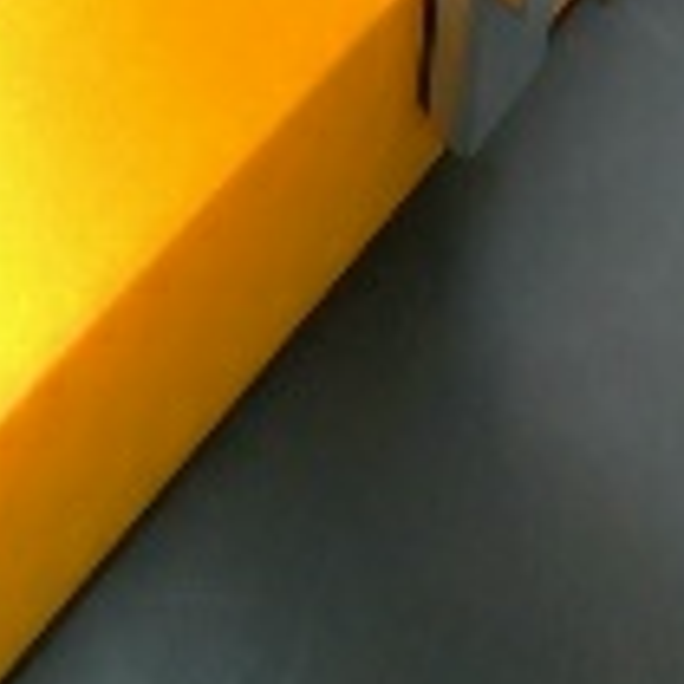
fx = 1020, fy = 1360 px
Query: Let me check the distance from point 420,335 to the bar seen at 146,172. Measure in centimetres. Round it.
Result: Around 5cm.
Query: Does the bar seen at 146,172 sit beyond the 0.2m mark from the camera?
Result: No.
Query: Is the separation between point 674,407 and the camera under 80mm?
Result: No.
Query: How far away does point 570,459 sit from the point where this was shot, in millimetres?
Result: Around 141mm.
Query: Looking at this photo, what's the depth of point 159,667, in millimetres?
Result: Around 129mm.
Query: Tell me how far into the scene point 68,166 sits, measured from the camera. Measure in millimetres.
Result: Around 104mm.
